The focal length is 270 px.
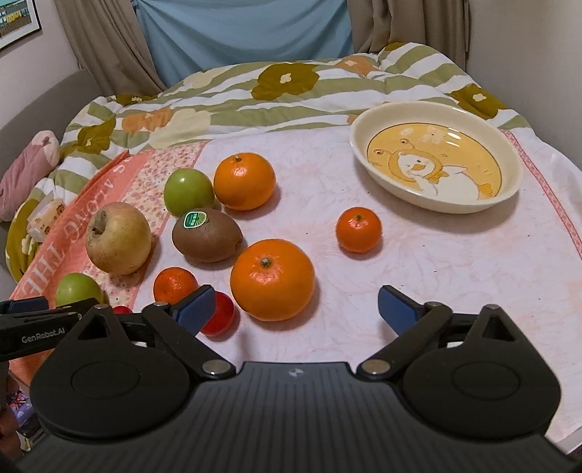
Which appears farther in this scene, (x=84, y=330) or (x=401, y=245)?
(x=401, y=245)

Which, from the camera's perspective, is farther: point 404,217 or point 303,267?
point 404,217

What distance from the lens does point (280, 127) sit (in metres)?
0.714

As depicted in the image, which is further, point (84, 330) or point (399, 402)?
point (84, 330)

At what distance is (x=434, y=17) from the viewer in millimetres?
908

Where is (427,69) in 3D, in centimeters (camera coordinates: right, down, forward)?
(51.7, -60.8, 83.9)

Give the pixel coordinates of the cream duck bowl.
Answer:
(363,145)

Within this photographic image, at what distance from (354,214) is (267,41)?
1438 millimetres

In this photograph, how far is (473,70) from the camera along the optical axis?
1.001m

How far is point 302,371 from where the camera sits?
2.21 inches

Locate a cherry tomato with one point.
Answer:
(220, 314)

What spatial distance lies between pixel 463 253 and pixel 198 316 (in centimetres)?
20.4

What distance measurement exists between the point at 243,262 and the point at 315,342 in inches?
2.91

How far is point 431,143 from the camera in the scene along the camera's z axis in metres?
0.290

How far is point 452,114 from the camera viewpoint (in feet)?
0.965

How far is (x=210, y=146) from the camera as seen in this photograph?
0.374m

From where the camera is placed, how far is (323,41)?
1.231 metres

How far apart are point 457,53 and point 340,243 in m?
1.448

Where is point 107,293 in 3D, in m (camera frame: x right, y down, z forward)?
(-0.193, 0.071, 0.225)
